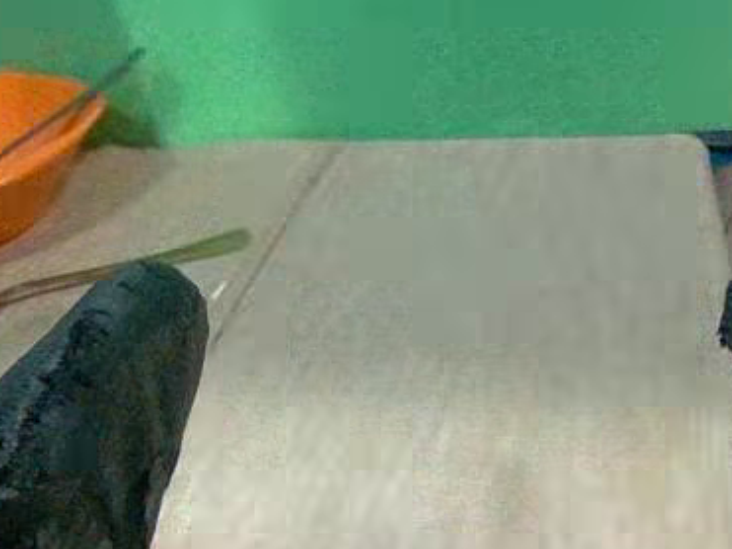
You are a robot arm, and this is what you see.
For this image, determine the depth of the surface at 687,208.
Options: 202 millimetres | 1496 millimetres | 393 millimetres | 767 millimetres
393 millimetres
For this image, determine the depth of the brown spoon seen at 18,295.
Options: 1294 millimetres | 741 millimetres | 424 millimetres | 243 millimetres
424 millimetres
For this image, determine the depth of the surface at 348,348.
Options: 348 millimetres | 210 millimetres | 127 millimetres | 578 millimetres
348 millimetres
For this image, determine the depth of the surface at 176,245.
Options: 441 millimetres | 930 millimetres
441 millimetres
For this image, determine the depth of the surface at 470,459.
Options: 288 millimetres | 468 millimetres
288 millimetres
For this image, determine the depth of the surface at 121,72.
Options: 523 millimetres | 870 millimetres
523 millimetres
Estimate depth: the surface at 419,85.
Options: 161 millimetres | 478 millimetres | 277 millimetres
478 millimetres
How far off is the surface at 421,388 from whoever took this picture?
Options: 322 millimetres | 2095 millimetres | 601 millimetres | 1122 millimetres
322 millimetres
